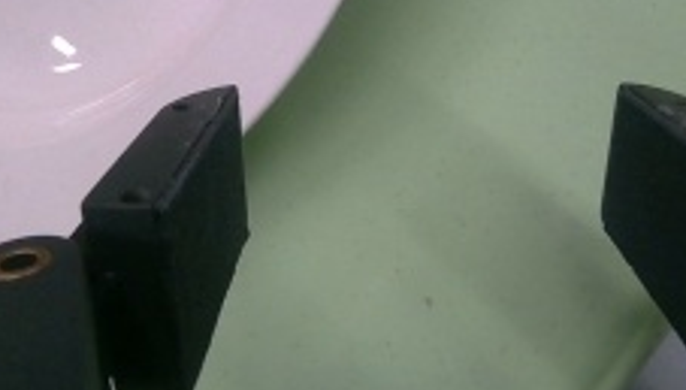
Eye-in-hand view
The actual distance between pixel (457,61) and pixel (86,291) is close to 0.111 meters.
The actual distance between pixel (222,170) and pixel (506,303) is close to 0.066 meters.
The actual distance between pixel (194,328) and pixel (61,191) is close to 0.104 meters.
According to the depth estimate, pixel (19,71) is 0.206 meters from the camera.
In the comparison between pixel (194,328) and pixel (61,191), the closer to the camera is pixel (194,328).
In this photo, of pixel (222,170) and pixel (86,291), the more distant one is pixel (222,170).
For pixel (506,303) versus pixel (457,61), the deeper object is pixel (457,61).
